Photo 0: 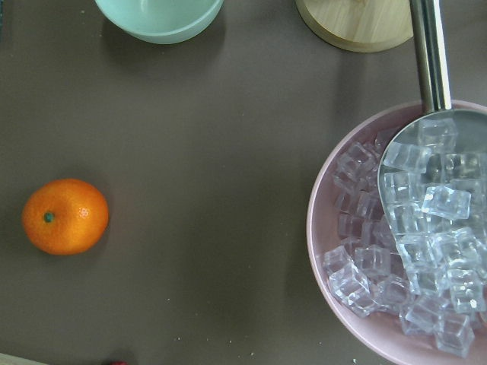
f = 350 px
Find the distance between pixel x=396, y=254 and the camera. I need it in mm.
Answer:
~292mm.
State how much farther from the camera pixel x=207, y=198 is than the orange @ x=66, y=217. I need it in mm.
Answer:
~48mm.
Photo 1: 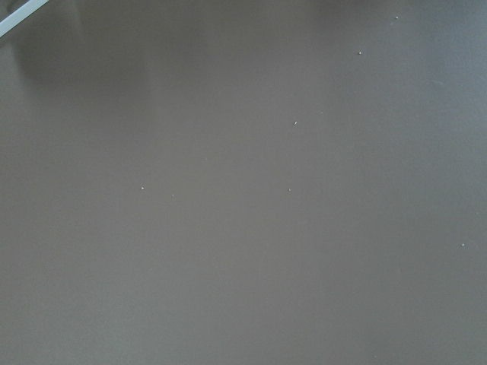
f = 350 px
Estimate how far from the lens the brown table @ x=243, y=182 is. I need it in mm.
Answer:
~344mm.
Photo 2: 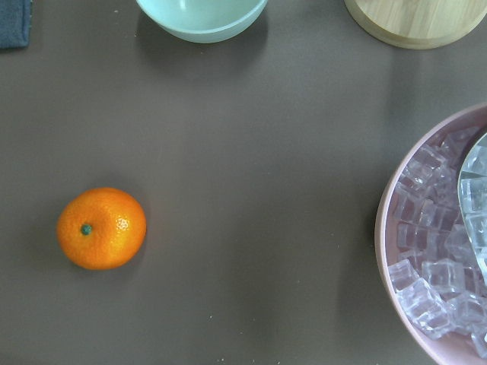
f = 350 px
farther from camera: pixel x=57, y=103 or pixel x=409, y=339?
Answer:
Pixel x=57, y=103.
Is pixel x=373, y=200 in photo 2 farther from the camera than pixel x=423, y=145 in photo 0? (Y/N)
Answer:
Y.
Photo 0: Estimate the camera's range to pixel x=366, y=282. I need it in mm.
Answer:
~290mm.
